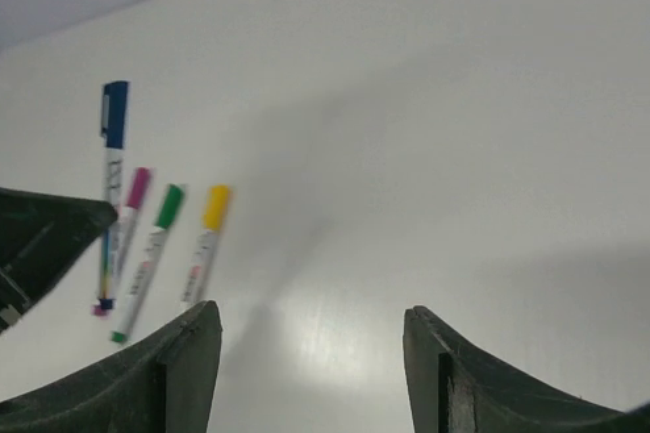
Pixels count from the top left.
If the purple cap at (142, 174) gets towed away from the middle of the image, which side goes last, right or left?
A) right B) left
A
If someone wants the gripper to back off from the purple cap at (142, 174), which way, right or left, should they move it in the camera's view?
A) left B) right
B
